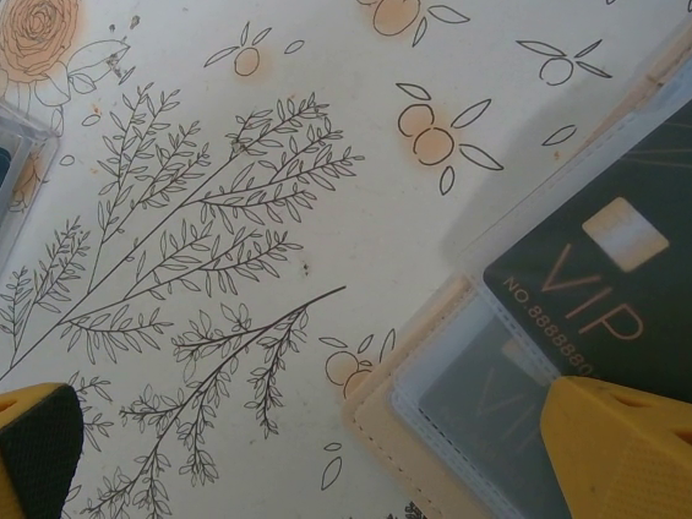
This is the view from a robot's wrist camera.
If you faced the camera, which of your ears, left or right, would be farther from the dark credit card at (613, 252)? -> Right.
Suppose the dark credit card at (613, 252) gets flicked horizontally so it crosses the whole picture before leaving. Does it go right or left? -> Left.
